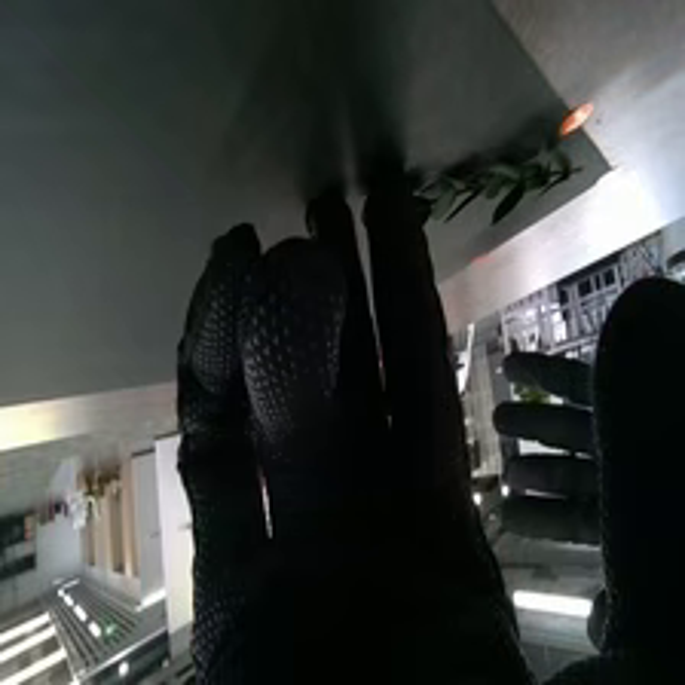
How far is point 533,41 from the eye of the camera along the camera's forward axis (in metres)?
0.115

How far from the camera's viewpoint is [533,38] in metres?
0.114

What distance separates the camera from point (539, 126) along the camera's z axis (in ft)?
0.513

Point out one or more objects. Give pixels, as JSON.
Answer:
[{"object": "green leafy sprig", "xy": [509, 185]}]
